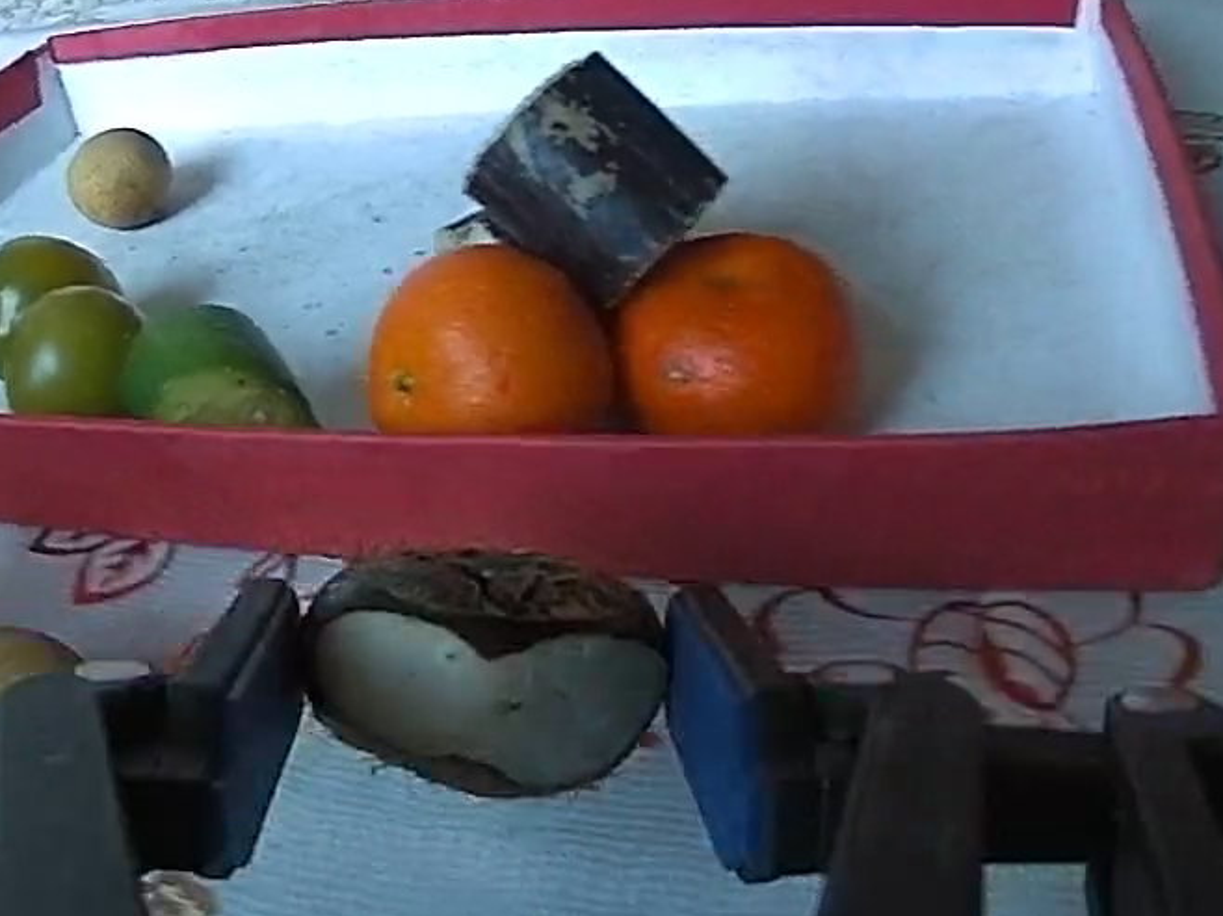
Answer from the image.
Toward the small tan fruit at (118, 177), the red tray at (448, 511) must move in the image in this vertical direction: up.
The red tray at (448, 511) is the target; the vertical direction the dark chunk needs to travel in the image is down.
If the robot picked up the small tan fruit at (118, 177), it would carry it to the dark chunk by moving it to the right in the frame.
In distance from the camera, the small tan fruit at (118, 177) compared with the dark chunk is farther.
